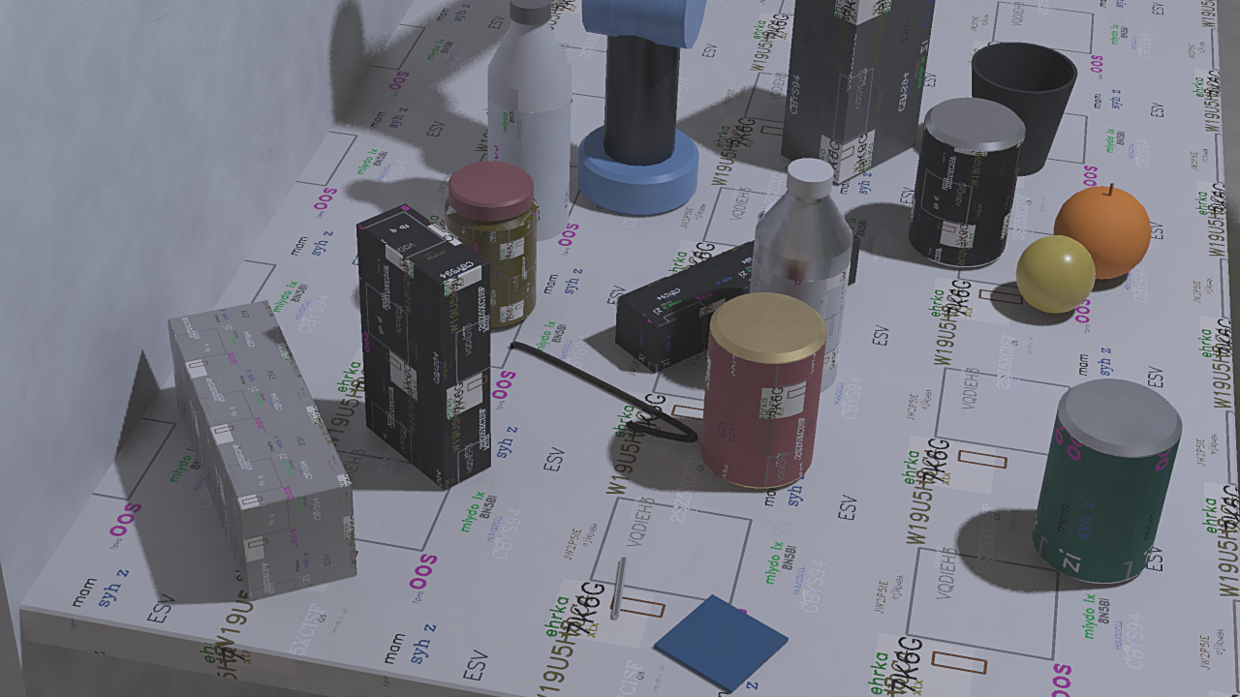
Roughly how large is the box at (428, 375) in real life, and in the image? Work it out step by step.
True size ≈ 17.4 cm
Edges: (421, 215), (434, 481)
Size in the image = √((434 - 421)² + (481 - 215)²) = 266 px
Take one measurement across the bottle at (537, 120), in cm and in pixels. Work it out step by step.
True size ≈ 6.0 cm
Edges: (487, 120), (570, 120)
Size in the image = 570 - 487 = 83 px
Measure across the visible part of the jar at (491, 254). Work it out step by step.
True size ≈ 11.8 cm
Edges: (491, 161), (491, 328)
Size in the image = 328 - 161 = 167 px
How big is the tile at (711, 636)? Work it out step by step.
True size ≈ 5.7 cm
Edges: (682, 619), (760, 666)
Size in the image = √((760 - 682)² + (666 - 619)²) = 91 px
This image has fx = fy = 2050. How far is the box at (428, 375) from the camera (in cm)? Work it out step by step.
Distance = focal length · true size / size in the image = 2050 · 17.4 / 266 = 134.1 cm
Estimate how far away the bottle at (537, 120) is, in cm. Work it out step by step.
Distance = focal length · true size / size in the image = 2050 · 6.0 / 83 = 148.2 cm
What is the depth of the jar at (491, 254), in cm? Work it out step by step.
Distance = focal length · true size / size in the image = 2050 · 11.8 / 167 = 144.9 cm
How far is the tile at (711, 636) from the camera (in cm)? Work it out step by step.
Distance = focal length · true size / size in the image = 2050 · 5.7 / 91 = 128.4 cm
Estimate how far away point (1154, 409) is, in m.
1.24
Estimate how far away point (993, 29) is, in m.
1.86
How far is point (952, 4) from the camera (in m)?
1.90
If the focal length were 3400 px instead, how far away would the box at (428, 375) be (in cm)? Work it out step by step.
Distance = focal length · true size / size in the image = 3400 · 17.4 / 266 = 222.4 cm
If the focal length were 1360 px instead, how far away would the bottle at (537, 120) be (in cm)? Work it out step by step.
Distance = focal length · true size / size in the image = 1360 · 6.0 / 83 = 98.3 cm
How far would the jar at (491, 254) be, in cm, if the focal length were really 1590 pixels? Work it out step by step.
Distance = focal length · true size / size in the image = 1590 · 11.8 / 167 = 112.3 cm
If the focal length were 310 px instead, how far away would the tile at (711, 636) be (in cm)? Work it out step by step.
Distance = focal length · true size / size in the image = 310 · 5.7 / 91 = 19.4 cm
